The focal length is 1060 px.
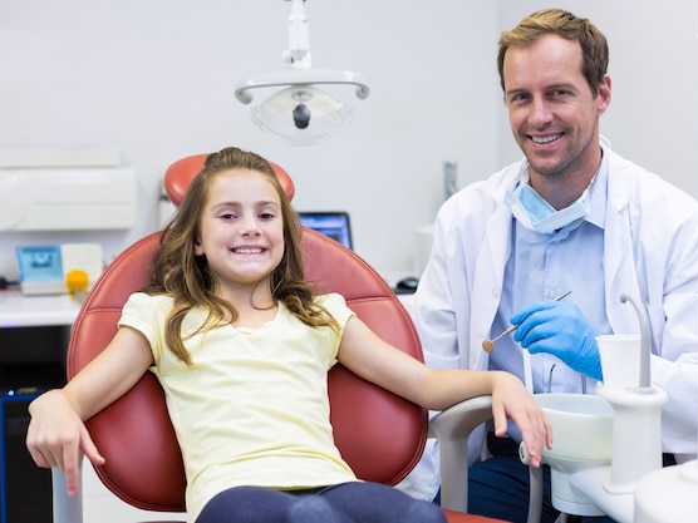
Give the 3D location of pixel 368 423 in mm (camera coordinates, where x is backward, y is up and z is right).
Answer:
(-1687, -259, 31)

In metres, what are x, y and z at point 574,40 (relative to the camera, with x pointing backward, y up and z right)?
(-1.90, 0.40, 0.41)

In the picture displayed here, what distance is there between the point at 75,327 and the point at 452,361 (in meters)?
0.72

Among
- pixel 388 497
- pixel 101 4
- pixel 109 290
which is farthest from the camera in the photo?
pixel 101 4

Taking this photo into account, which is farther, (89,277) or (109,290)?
(89,277)

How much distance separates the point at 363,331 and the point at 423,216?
152cm

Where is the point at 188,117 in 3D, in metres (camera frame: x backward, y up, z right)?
(-2.98, 0.41, -0.45)

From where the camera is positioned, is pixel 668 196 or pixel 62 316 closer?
pixel 668 196

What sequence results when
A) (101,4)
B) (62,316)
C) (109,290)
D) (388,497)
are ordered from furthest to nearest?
(101,4)
(62,316)
(109,290)
(388,497)

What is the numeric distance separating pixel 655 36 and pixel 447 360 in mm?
1022

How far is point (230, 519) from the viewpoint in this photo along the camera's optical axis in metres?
1.33

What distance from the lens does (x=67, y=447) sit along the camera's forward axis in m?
1.33

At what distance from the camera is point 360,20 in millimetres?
3101

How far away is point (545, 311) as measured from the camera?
1661mm

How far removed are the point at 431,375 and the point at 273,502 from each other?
1.40 ft

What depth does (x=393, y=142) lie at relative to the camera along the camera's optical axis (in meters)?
3.17

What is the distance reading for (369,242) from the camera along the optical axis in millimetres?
3177

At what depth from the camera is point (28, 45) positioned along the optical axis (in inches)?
113

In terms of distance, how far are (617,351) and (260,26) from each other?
1899 millimetres

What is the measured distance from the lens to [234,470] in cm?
149

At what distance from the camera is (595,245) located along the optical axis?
6.32 ft

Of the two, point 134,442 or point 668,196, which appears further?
point 668,196

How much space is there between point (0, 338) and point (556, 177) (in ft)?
5.56
